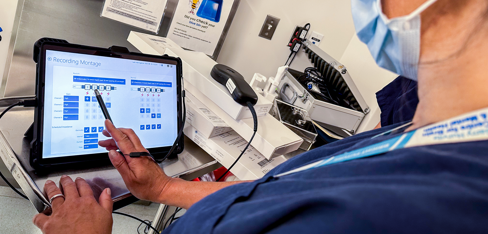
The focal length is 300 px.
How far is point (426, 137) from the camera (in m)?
0.31
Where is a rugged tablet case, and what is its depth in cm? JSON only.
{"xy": [40, 104], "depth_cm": 51.5}
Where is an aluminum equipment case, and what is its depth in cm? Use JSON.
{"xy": [332, 82], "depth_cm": 122.1}
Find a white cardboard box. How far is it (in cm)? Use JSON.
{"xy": [266, 128], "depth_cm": 73.9}
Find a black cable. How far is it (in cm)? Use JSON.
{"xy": [248, 143], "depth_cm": 68.4}
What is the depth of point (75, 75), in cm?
54.9
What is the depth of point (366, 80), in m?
1.37
